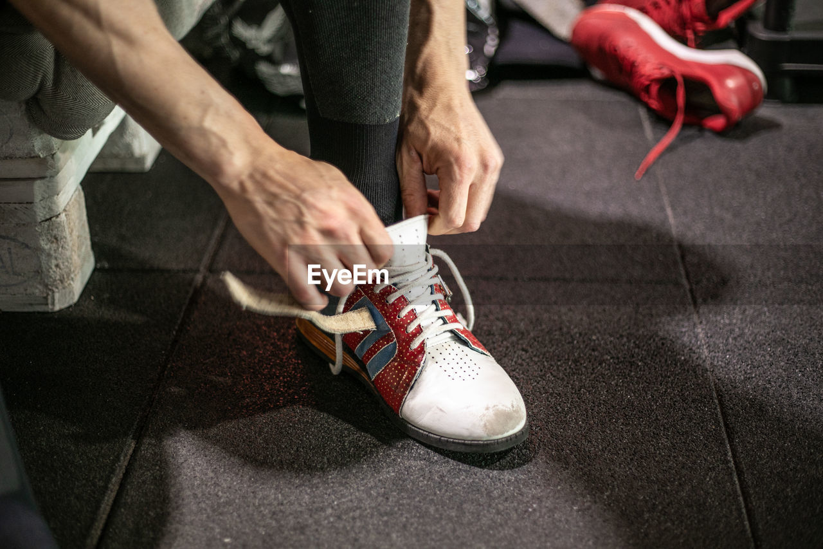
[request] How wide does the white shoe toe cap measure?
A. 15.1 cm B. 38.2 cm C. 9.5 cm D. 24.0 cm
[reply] C
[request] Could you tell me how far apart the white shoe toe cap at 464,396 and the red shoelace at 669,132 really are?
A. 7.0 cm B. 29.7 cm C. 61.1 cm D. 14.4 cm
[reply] C
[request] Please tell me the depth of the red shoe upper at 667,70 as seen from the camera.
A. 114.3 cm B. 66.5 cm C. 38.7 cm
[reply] A
